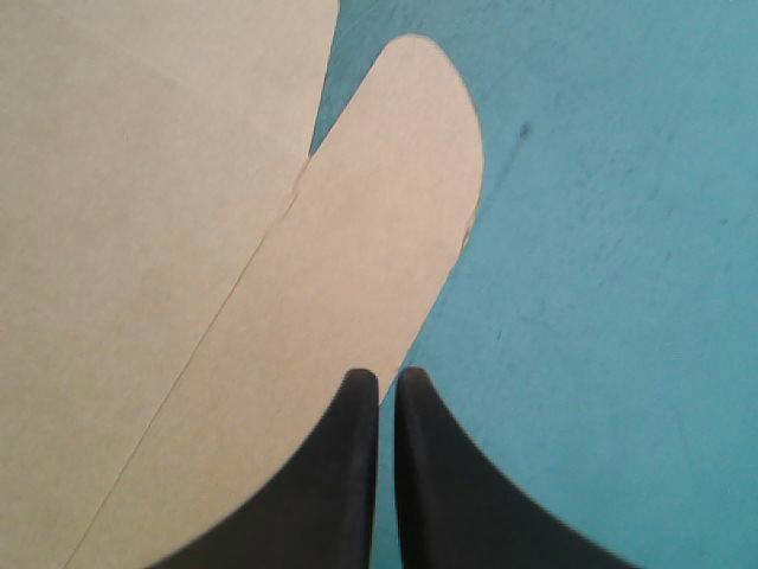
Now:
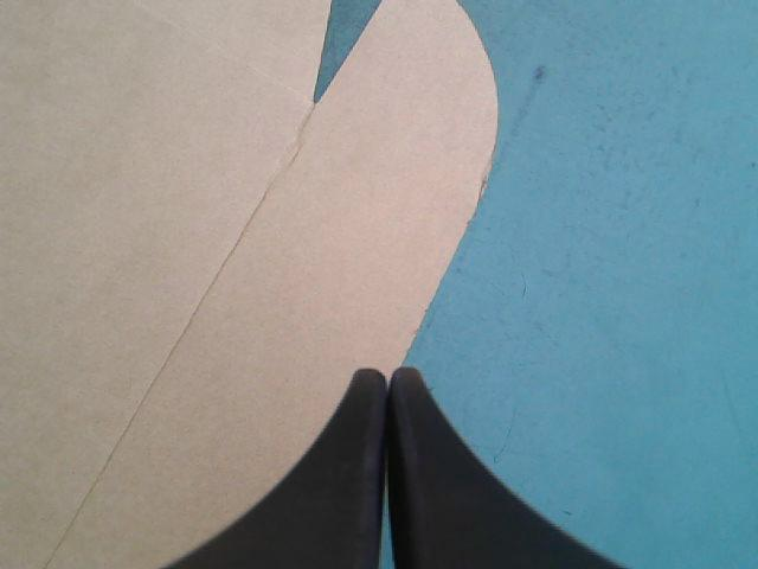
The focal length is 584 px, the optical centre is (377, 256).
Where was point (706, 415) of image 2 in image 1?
[661, 455]
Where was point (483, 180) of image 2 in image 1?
[466, 230]
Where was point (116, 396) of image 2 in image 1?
[125, 422]
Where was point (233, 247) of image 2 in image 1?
[233, 289]
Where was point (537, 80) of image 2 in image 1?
[522, 136]
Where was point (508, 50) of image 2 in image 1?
[496, 105]
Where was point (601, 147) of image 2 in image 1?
[579, 201]
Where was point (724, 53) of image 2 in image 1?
[705, 111]
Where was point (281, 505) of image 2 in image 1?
on the gripper
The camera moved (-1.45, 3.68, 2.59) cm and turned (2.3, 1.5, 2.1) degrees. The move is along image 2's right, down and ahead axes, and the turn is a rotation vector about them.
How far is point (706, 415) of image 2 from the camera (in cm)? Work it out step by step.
Same point in image 1: (661, 455)
Lens distortion: small
With the camera's turn undone = (661, 455) rotated by (-2.3, -1.5, -2.1) degrees = (654, 468)
Parallax in y = 468 - 415 = 53 px
Pixels from centre = 468 - 256 = 212 px
Depth = (focal length * move down - pixels from centre * move ahead) / parallax = (584 * 3.68 - 212 * 2.59) / 53 = (2149.12 - 549.08) / 53 = 1600.04 / 53 = 30.2 cm
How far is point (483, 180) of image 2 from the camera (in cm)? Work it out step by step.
Same point in image 1: (466, 230)
Lens distortion: small
With the camera's turn undone = (466, 230) rotated by (-2.3, -1.5, -2.1) degrees = (450, 251)
Parallax in y = 251 - 180 = 71 px
Pixels from centre = 251 - 256 = -5 px
Depth = (focal length * move down - pixels from centre * move ahead) / parallax = (584 * 3.68 - (-5) * 2.59) / 71 = (2149.12 - (-12.95)) / 71 = 2162.07 / 71 = 30.5 cm
